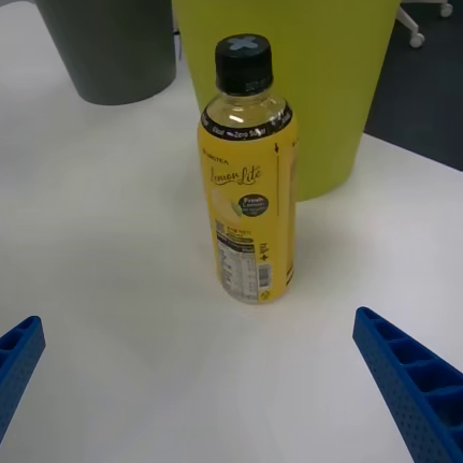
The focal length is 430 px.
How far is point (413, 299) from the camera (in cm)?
33.0
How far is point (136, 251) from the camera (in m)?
0.401
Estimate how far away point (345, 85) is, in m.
0.330
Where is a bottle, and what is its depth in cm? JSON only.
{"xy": [247, 147], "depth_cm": 23.6}
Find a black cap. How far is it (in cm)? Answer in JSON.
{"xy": [237, 63], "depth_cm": 21.9}
